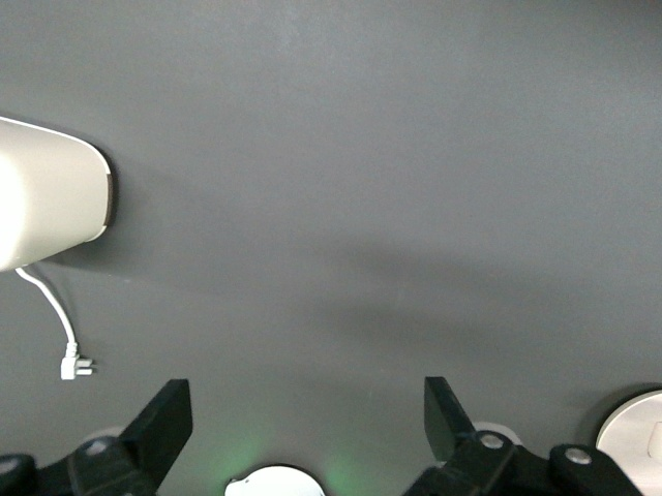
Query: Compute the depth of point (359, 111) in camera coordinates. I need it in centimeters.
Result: The distance between the lens and point (359, 111) is 48.6cm.
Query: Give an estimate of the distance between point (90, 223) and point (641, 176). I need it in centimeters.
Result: In the real scene, point (90, 223) and point (641, 176) are separated by 68.3cm, point to point.
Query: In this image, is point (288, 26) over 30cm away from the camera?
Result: yes
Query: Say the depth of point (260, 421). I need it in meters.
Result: From where the picture was taken, point (260, 421) is about 0.628m away.
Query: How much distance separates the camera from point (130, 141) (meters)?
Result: Along the camera's viewing axis, point (130, 141) is 0.508m out.
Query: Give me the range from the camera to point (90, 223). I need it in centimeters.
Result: Point (90, 223) has a depth from the camera of 49.0cm.
